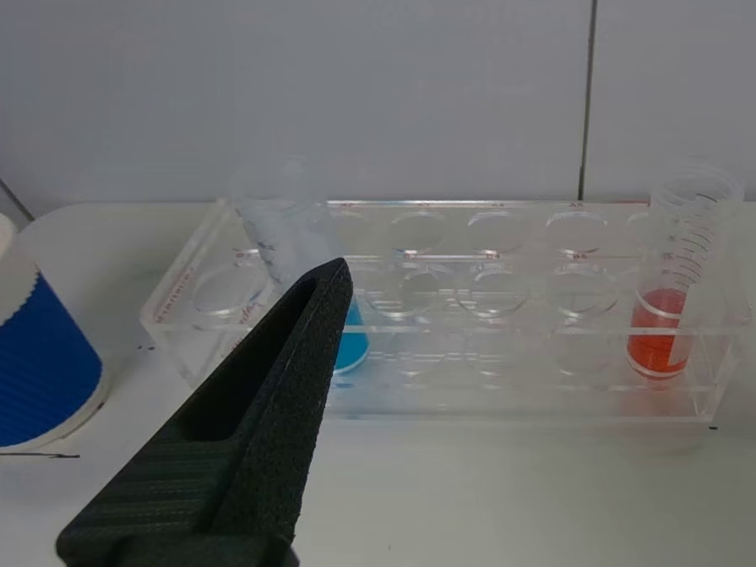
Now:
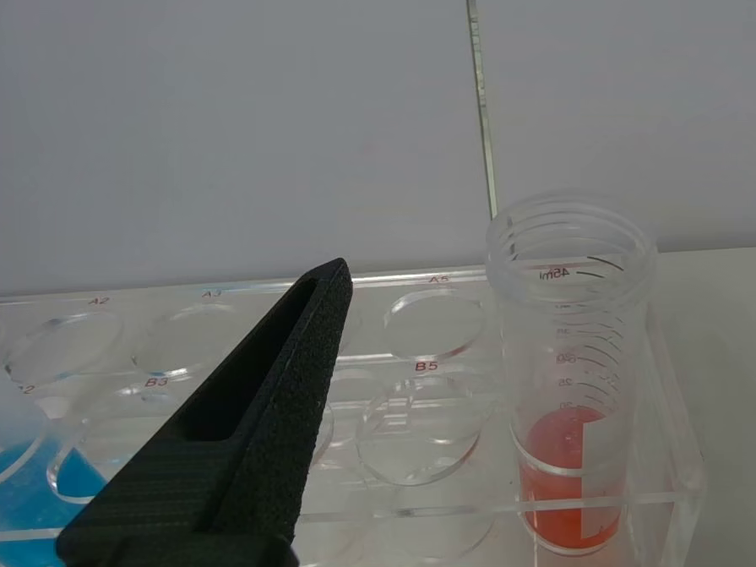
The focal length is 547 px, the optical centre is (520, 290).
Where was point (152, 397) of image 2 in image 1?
hidden
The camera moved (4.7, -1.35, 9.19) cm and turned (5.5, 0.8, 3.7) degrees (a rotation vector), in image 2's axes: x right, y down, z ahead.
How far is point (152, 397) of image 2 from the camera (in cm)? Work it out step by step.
Match in image 1: hidden, so can't triangulate
Estimated depth ~ 25.8 cm
